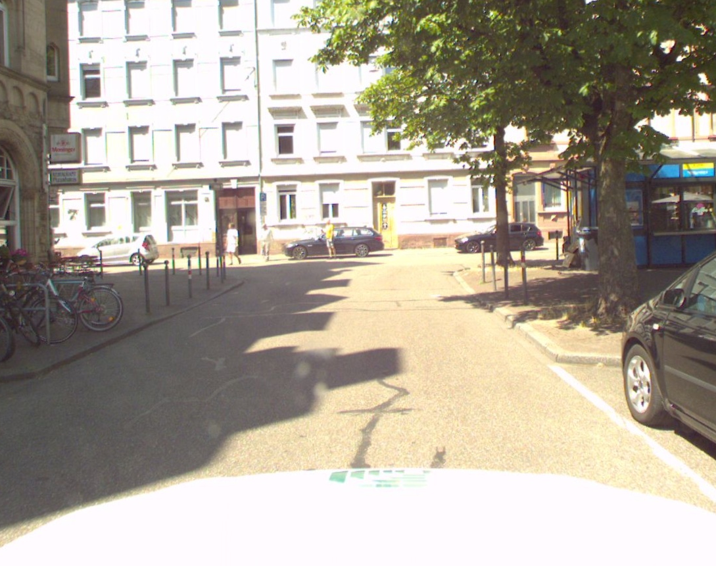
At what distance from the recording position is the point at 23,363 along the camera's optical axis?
8.05m

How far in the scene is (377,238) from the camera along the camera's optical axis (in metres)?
30.4

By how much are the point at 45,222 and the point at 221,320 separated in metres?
7.99

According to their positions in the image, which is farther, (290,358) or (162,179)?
(162,179)

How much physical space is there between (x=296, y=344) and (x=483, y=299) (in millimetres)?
5168

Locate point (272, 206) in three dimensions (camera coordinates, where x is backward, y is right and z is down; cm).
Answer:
(-3523, -467, -421)

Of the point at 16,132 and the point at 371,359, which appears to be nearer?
the point at 371,359

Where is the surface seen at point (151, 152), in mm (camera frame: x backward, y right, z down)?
(-35208, -11379, -7186)

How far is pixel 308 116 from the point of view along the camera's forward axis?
34755 mm

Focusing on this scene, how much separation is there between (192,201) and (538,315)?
1144 inches

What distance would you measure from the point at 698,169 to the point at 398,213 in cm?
2048

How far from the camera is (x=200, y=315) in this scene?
41.0 feet

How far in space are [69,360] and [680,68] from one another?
9383 mm

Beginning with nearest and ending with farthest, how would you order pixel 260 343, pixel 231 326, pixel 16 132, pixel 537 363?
pixel 537 363 → pixel 260 343 → pixel 231 326 → pixel 16 132

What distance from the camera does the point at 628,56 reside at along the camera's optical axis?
6564 millimetres

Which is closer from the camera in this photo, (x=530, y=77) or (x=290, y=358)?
(x=290, y=358)

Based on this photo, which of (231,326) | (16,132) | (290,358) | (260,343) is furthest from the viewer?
(16,132)

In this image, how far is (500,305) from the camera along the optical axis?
11.1 m

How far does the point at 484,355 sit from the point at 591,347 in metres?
1.24

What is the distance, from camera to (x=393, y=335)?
9160 millimetres

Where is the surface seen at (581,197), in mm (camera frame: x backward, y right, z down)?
(-17331, 6203, -2356)

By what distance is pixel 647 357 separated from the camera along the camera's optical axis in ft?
16.0

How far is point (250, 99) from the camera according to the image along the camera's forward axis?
114 feet
